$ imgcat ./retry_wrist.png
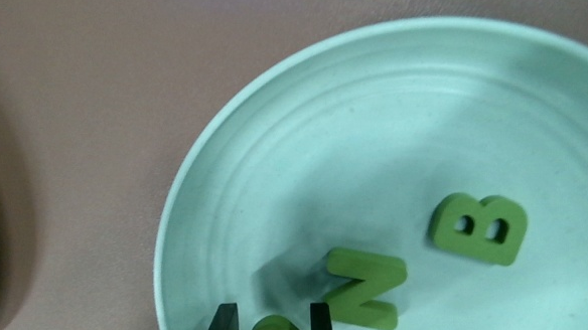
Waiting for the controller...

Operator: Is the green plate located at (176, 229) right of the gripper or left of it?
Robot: left
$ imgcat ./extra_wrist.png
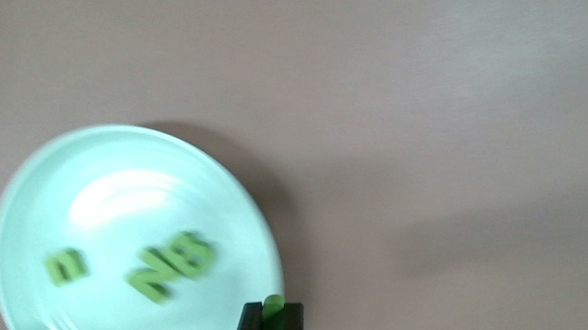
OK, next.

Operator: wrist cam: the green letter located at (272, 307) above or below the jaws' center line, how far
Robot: up: 1.2 centimeters
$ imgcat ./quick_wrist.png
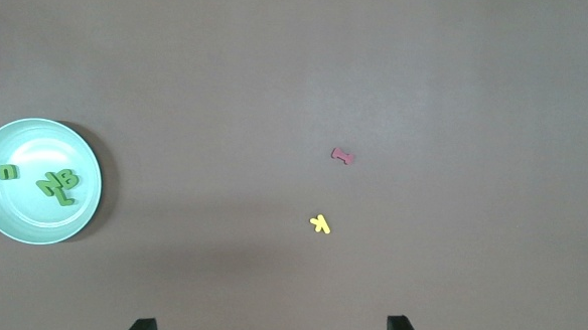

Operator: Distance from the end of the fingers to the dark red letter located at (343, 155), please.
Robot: 44.8 centimeters
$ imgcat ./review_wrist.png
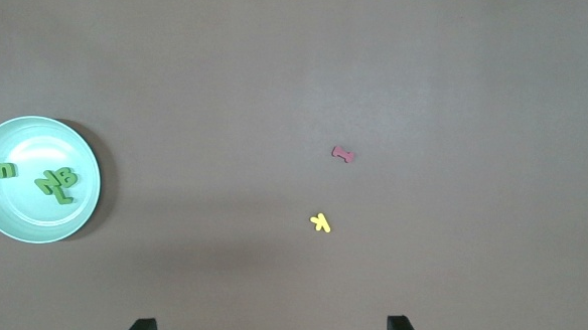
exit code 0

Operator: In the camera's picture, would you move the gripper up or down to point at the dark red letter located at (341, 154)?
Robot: up
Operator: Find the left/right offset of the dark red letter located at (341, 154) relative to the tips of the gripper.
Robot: right: 7.9 centimeters
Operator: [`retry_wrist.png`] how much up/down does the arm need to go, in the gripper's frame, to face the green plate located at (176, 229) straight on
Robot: up: 4.0 centimeters
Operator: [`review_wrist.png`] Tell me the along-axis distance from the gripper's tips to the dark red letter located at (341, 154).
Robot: 43.5 centimeters
